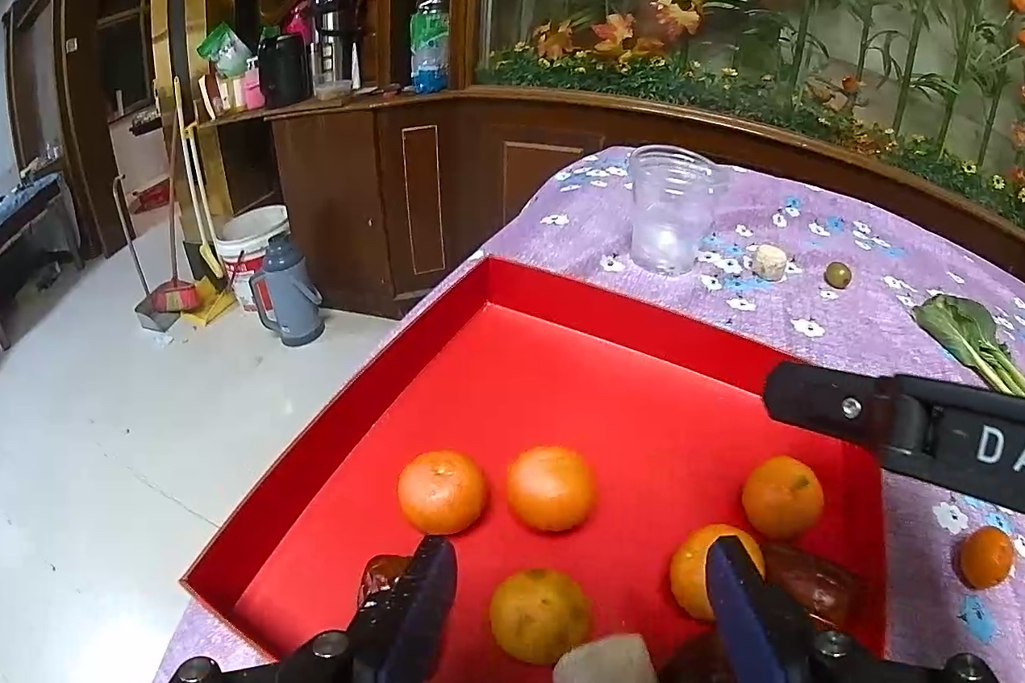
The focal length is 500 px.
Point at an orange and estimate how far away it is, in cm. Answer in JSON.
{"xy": [443, 488], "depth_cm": 17.4}
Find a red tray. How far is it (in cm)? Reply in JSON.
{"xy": [523, 356], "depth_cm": 26.6}
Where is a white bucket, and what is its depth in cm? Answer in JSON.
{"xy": [241, 240], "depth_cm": 132.5}
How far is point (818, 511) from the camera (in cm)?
19.1
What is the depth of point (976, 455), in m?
0.063
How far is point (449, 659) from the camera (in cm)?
15.3
